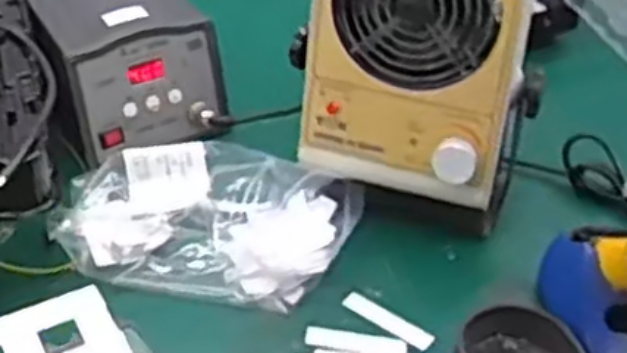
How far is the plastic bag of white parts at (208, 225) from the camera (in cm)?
69.2
